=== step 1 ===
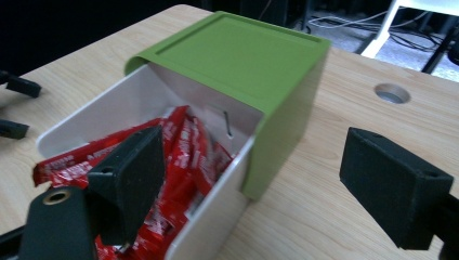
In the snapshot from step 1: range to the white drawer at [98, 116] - 19.9cm
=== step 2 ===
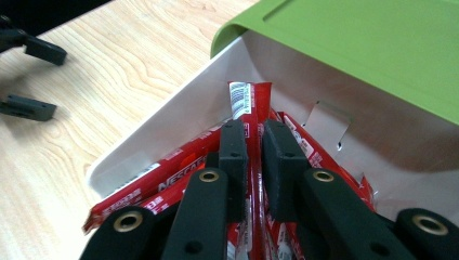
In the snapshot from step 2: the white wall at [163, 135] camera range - 12.5cm
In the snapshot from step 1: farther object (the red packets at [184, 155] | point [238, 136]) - Point [238, 136]
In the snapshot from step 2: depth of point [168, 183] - 12.8cm
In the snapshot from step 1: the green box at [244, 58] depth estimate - 20.9cm
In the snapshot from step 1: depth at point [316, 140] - 30.2cm
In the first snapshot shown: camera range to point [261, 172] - 20.2cm
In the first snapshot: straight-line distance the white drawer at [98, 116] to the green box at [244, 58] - 13.6cm
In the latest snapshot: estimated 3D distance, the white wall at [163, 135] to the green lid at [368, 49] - 11.5cm
